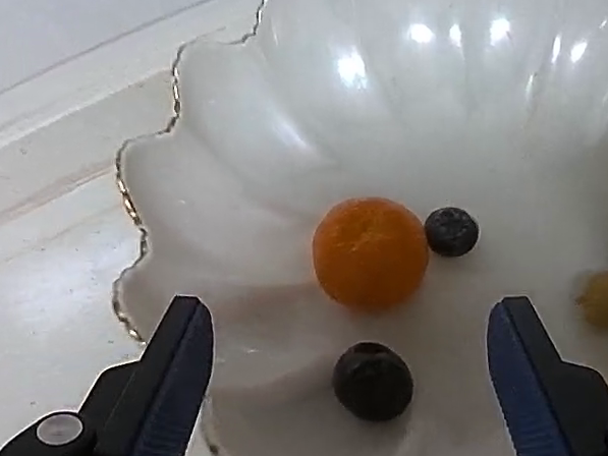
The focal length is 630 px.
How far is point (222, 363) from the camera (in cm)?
19.4
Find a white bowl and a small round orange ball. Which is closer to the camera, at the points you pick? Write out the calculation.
White bowl: pixel (517, 95), depth ≈ 31.2 cm
Small round orange ball: pixel (370, 250), depth ≈ 22.6 cm
Depths: 22.6 < 31.2
Closer to the camera: small round orange ball
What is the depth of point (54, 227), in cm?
29.9
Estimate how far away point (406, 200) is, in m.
0.28
